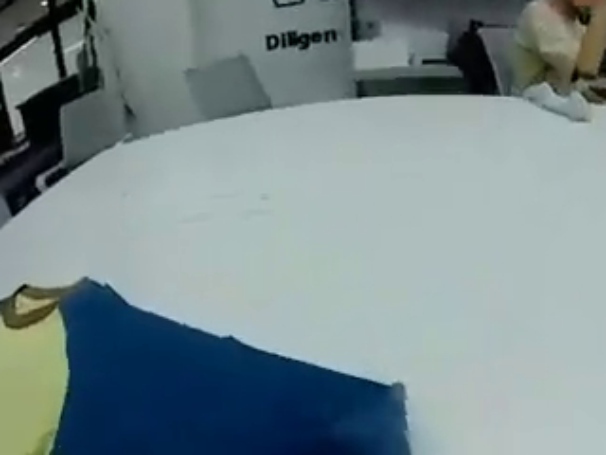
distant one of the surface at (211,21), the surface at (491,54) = The surface at (211,21)
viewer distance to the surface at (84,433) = 0.20 m
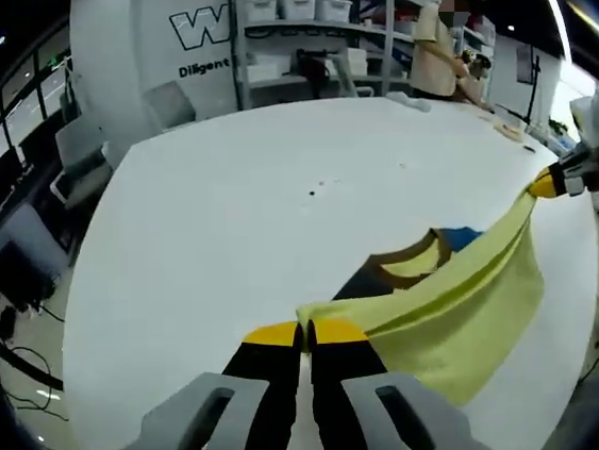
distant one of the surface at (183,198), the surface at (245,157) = The surface at (245,157)
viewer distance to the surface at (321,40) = 1.99 m
